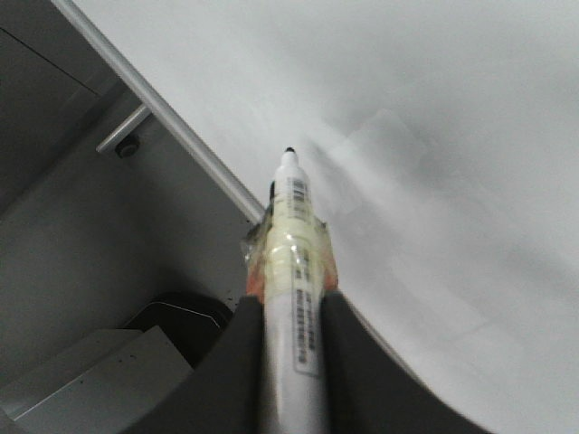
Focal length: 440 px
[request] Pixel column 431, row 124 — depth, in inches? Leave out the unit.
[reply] 6.1
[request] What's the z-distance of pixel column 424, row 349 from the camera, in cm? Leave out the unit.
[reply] 23.1
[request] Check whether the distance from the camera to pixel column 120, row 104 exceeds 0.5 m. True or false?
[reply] True.
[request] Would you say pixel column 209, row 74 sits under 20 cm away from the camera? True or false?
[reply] False.
